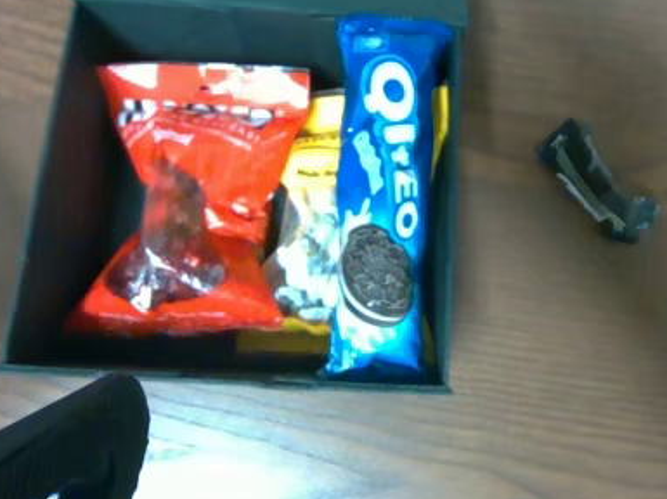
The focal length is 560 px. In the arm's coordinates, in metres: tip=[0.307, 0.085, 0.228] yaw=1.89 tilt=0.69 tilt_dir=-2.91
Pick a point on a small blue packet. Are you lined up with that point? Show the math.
Small blue packet: at (392, 45)
Spot straight below the gripper: (386, 376)
Gap right in the image ≈ -0.001 m
Gap up in the image ≈ 0.153 m
Image right, in the arm's axes = (cos(yaw), sin(yaw)) = (cos(1.89), sin(1.89)) = (-0.314, 0.949)
Image up, in the arm's axes = (-sin(yaw), cos(yaw)) = (-0.949, -0.314)
Move = gap right × image right + gap up × image up = -0.001 × (-0.314, 0.949) + 0.153 × (-0.949, -0.314) = (-0.145, -0.049) m
Target = tip + move = (0.307, 0.085) + (-0.145, -0.049) = (0.162, 0.036) m
Distance to move = √((-0.145)² + (-0.049)²) = 0.153 m
Lined up (within 0.02 m)? 0.153 ≥ 0.02, so no
